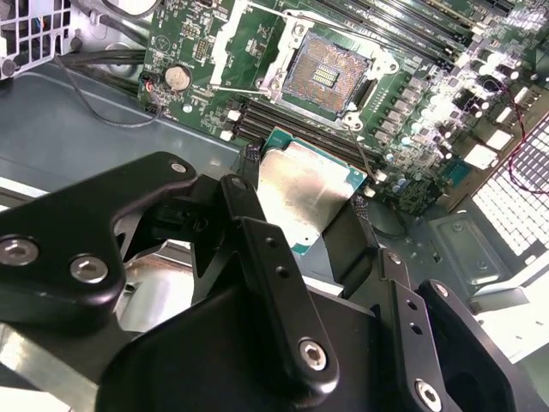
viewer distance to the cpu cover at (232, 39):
27 centimeters.
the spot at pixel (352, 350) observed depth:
8 centimeters.
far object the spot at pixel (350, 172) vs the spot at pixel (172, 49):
The spot at pixel (172, 49).
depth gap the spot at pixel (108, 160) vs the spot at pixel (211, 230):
13 centimeters.
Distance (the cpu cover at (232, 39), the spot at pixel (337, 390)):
27 centimeters.
